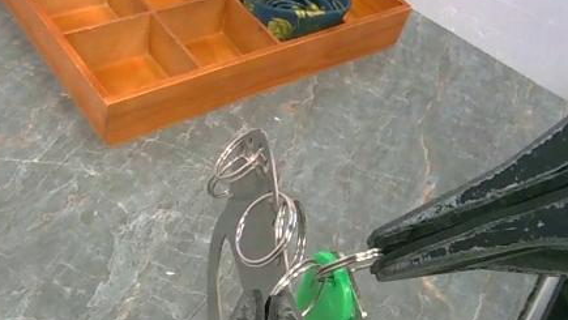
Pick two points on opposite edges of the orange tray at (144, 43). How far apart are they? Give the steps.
Real span ≈ 37.0 cm
Edges: (26, 32), (401, 32)
Span in the image = 401 - 26 = 375 px
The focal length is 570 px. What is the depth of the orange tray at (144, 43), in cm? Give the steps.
Depth = focal length × real span / span in the image = 570 × 37.0 / 375 = 56.2 cm
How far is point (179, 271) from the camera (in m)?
0.41
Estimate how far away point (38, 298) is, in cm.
37.4
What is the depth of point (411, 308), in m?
0.43
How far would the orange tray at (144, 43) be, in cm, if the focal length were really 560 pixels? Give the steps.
Depth = focal length × real span / span in the image = 560 × 37.0 / 375 = 55.3 cm
